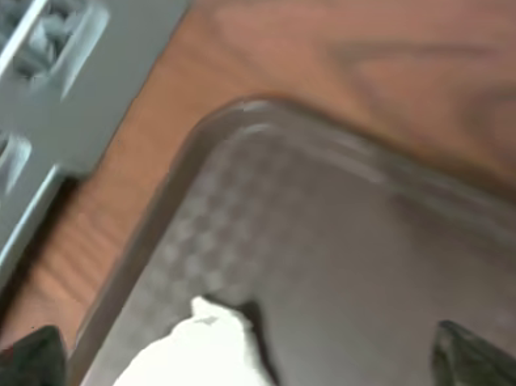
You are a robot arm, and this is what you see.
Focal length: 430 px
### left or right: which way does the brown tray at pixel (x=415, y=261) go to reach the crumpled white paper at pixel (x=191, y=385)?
left

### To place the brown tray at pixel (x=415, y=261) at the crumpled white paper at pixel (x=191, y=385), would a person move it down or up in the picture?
down

